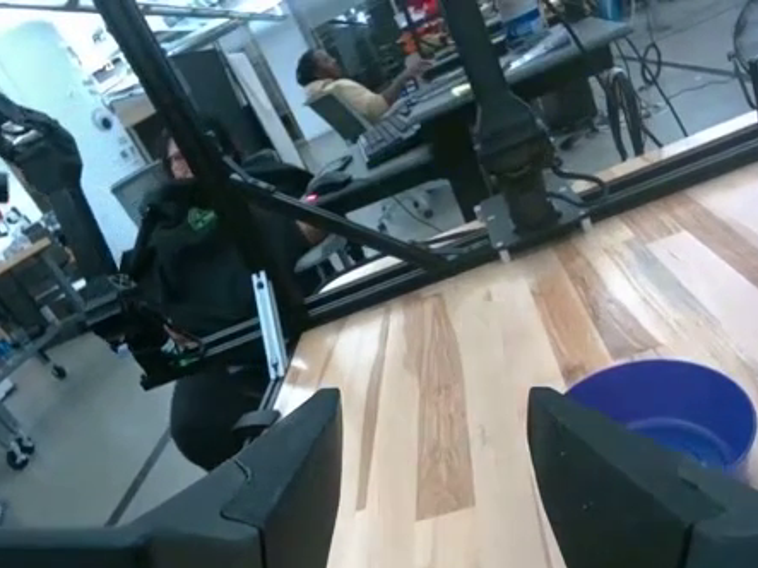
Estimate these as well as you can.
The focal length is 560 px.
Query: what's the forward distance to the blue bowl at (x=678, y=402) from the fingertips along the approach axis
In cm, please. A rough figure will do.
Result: roughly 22 cm
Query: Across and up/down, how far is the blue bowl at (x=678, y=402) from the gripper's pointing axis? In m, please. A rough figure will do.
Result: right: 0.18 m, down: 0.13 m
